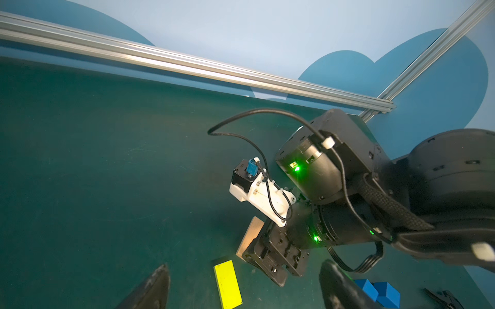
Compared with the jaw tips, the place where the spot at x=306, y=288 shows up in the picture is lower.
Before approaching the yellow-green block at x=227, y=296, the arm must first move 2.3 cm left and 18.5 cm down.
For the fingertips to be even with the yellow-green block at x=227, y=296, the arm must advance 9.2 cm.
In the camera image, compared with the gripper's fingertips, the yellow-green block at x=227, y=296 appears lower.
